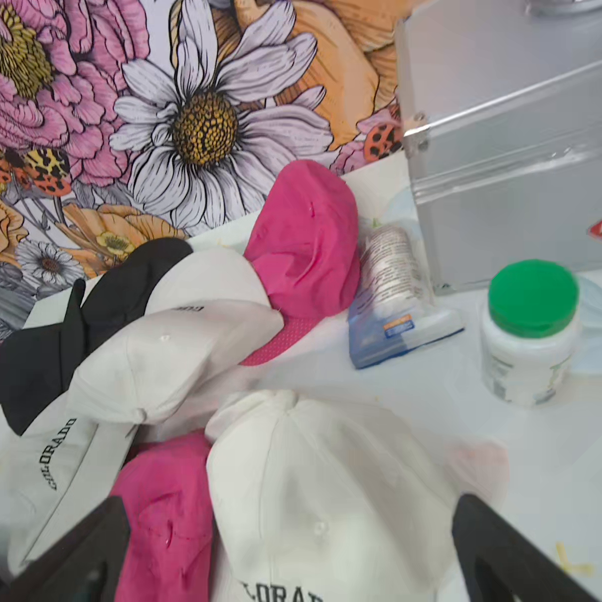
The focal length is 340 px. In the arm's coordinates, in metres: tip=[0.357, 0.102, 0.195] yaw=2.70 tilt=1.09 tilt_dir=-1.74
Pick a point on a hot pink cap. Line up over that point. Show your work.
Hot pink cap: at (300, 252)
Going straight down, the gripper lands at: (386, 524)
Error right in the image ≈ -0.068 m
Error up in the image ≈ 0.235 m
Image right, in the arm's axes = (cos(yaw), sin(yaw)) = (cos(2.70), sin(2.70)) = (-0.904, 0.427)
Image up, in the arm's axes = (-sin(yaw), cos(yaw)) = (-0.427, -0.904)
Move = error right × image right + error up × image up = -0.068 × (-0.904, 0.427) + 0.235 × (-0.427, -0.904) = (-0.039, -0.241) m
Target = tip + move = (0.357, 0.102) + (-0.039, -0.241) = (0.318, -0.139) m
Distance to move = √((-0.039)² + (-0.241)²) = 0.244 m
Lined up to begin with (within 0.02 m)? 0.244 ≥ 0.02, so no
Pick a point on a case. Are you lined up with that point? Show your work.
Case: at (591, 141)
Going straight down, the gripper lands at: (386, 524)
Error right in the image ≈ 0.149 m
Error up in the image ≈ 0.178 m
Image right, in the arm's axes = (cos(yaw), sin(yaw)) = (cos(2.70), sin(2.70)) = (-0.904, 0.427)
Image up, in the arm's axes = (-sin(yaw), cos(yaw)) = (-0.427, -0.904)
Move = error right × image right + error up × image up = 0.149 × (-0.904, 0.427) + 0.178 × (-0.427, -0.904) = (-0.211, -0.097) m
Target = tip + move = (0.357, 0.102) + (-0.211, -0.097) = (0.146, 0.005) m
Distance to move = √((-0.211)² + (-0.097)²) = 0.232 m
Lined up (within 0.02 m)? 0.232 ≥ 0.02, so no
